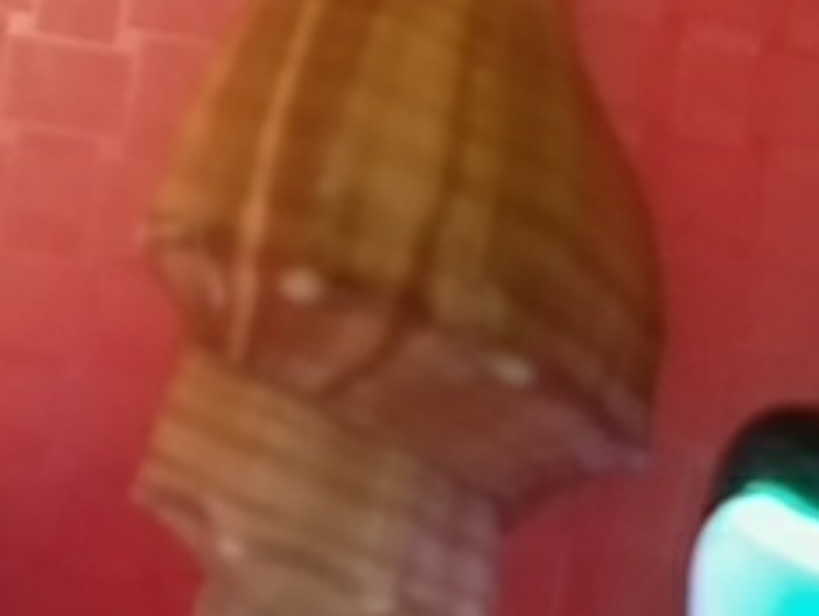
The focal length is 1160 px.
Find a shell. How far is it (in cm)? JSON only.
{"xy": [407, 239], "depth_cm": 5.8}
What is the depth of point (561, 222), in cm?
6.1
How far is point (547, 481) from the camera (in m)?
0.07
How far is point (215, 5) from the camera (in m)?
0.09
